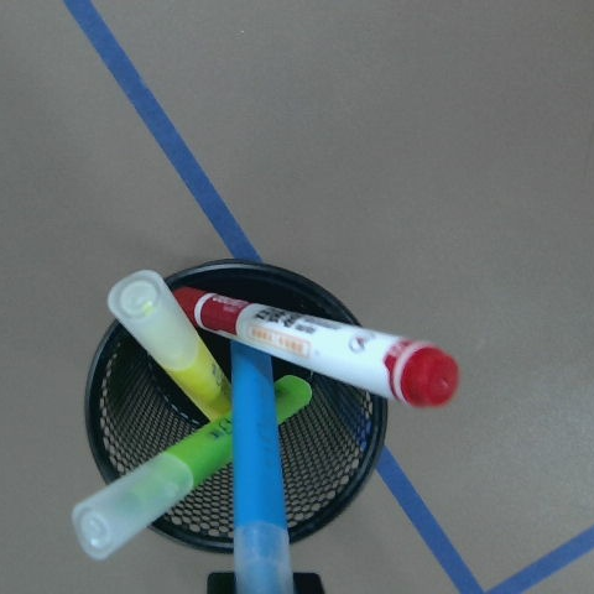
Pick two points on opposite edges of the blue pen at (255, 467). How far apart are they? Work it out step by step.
True span ~ 1.3 cm
Endpoints: (234, 469), (280, 466)
Span in the image = sqrt((280 - 234)**2 + (469 - 466)**2) = 46 px
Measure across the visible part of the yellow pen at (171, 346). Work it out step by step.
True span ~ 1.4 cm
Endpoints: (156, 360), (193, 329)
Span in the image = sqrt((193 - 156)**2 + (360 - 329)**2) = 48 px
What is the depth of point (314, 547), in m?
0.272
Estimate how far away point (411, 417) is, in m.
0.265
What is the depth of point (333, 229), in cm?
25.6
